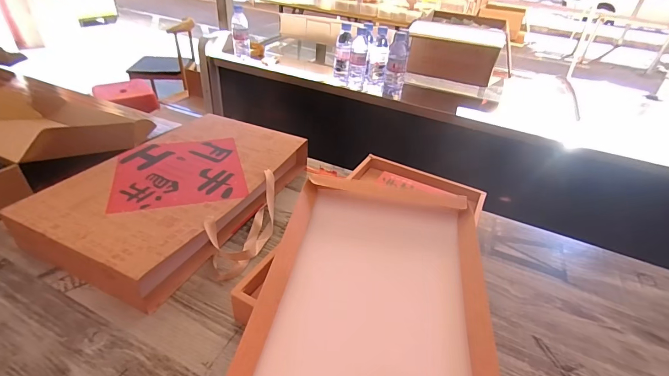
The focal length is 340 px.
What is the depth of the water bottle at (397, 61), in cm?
109.7
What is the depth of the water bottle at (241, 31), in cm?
125.5
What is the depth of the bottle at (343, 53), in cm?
115.3
